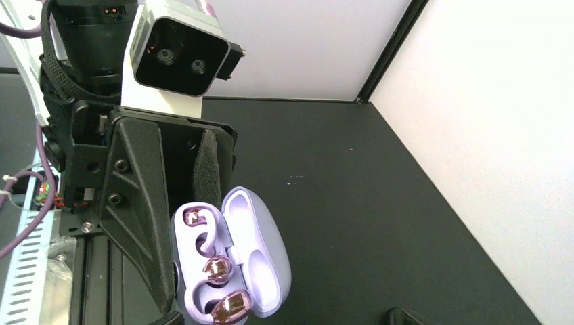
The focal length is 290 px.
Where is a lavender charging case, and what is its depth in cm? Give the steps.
Location: (248, 240)
Opposite edges: (173, 259), (284, 249)
Size in the image = √((284 − 173)² + (259 − 249)²) = 111 px
Real size ≈ 5.0 cm
Distance from the camera = focal length × real size ÷ size in the image = 290 × 5.0 ÷ 111 = 13.1 cm
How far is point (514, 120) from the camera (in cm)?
59.2
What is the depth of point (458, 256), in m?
0.614
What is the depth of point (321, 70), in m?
0.856
